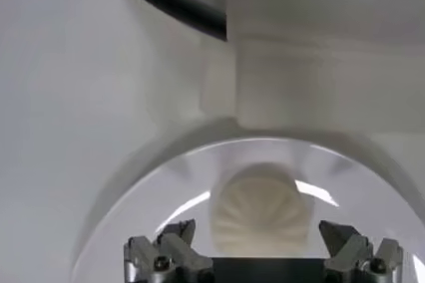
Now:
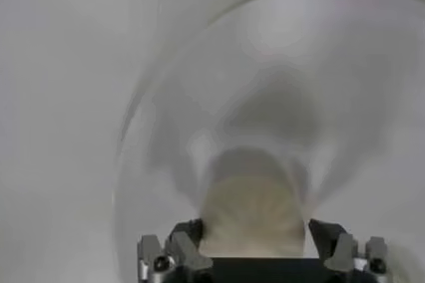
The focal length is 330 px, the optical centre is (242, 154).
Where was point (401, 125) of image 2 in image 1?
[315, 245]
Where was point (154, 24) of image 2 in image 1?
[95, 175]
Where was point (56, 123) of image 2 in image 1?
[15, 265]
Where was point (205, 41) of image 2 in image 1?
[135, 194]
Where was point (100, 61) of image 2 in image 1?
[51, 209]
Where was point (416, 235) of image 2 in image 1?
out of view
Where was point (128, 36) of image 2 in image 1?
[74, 186]
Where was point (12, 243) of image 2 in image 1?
out of view
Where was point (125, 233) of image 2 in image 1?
out of view
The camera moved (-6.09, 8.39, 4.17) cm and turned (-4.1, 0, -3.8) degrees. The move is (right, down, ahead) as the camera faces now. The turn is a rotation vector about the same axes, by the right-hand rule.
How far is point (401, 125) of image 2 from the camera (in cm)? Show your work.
Match in image 1: (315, 245)
Lens distortion: small
With the camera's turn undone = (315, 245) rotated by (4.1, 0, 3.8) degrees = (308, 225)
Parallax in y = 225 - 125 = 100 px
Pixels from centre = 225 - 154 = 71 px
Depth = (focal length × move down - pixels from centre × move ahead) / parallax = (330 × 8.39 - 71 × 4.17) / 100 = (2768.7 - 296.07) / 100 = 2472.63 / 100 = 24.7 cm
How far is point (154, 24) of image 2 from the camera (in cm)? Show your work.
Match in image 1: (95, 175)
Lens distortion: small
With the camera's turn undone = (95, 175) rotated by (4.1, 0, 3.8) degrees = (95, 142)
Parallax in y = 142 - 24 = 118 px
Pixels from centre = 142 - 154 = -12 px
Depth = (focal length × move down - pixels from centre × move ahead) / parallax = (330 × 8.39 - (-12) × 4.17) / 118 = (2768.7 - (-50.04)) / 118 = 2818.74 / 118 = 23.9 cm
